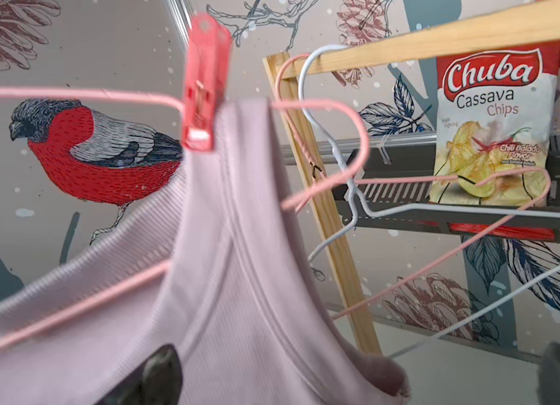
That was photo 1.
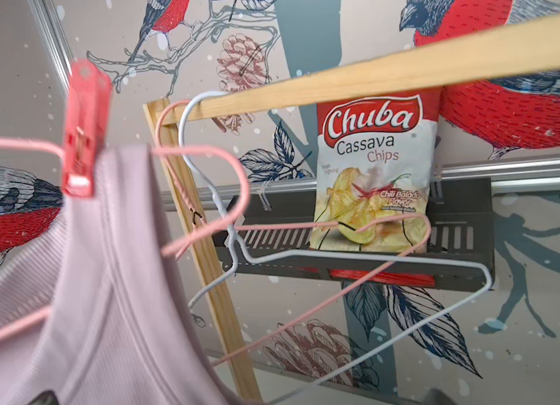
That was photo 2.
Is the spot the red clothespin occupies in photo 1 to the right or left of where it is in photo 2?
Right

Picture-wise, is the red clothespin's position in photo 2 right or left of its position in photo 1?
Left

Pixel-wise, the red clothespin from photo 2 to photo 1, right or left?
Right

